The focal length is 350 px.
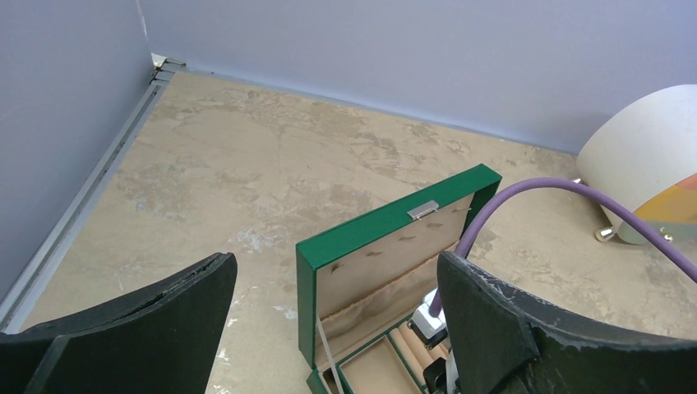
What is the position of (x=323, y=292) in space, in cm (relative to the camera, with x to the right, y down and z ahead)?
(-2.7, 8.3, 32.0)

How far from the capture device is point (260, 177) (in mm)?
571

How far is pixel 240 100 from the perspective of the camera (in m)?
0.67

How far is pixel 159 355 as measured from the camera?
0.288ft

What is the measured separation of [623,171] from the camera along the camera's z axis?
59.0 cm

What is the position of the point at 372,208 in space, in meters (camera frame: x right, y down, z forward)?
(0.031, 0.012, 0.587)

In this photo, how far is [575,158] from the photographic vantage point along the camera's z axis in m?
0.81

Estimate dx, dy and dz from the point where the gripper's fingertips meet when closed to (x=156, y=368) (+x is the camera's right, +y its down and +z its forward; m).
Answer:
(-0.041, 0.017, -0.061)

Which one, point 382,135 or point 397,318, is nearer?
point 397,318

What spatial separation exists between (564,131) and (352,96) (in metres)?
0.49

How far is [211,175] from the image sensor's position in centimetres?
55.2

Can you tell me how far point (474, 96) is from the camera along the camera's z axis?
73.8cm

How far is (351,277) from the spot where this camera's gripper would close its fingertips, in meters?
0.19

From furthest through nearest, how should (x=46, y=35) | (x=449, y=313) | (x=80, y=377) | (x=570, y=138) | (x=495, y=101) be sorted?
1. (x=570, y=138)
2. (x=495, y=101)
3. (x=46, y=35)
4. (x=449, y=313)
5. (x=80, y=377)

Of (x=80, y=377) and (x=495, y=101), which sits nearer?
(x=80, y=377)

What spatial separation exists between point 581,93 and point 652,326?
0.45 m

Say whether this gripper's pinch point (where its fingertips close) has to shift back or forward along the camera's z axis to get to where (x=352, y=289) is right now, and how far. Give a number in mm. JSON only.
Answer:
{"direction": "forward", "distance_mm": 201}

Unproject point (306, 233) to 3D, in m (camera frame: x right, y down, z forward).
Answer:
(-0.070, 0.049, 0.529)

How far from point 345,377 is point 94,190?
446mm

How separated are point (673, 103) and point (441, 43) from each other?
386mm

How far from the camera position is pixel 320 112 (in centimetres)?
70.2

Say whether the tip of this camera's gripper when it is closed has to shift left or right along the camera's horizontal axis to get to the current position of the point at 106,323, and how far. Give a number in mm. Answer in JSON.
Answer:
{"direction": "left", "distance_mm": 44}

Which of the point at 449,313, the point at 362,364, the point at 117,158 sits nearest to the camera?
the point at 449,313

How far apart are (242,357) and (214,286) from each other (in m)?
0.34

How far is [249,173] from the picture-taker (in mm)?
572

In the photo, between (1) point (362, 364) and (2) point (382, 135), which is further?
(2) point (382, 135)

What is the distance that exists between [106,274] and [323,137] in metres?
0.40
